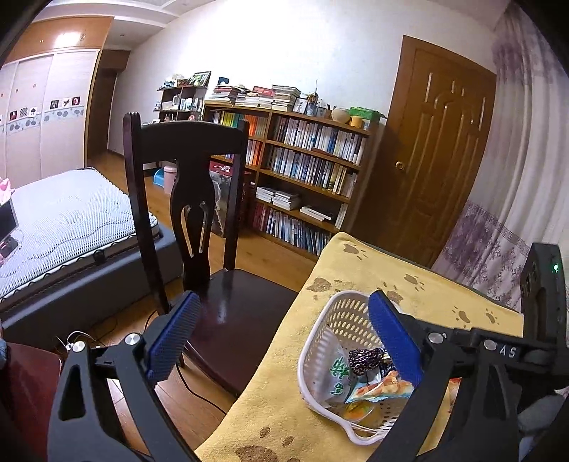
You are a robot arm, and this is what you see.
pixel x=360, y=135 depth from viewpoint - 139 cm
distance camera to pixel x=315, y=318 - 29 cm
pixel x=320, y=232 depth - 177 cm
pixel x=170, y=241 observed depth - 110 cm
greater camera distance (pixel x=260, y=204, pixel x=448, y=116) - pixel x=260, y=204
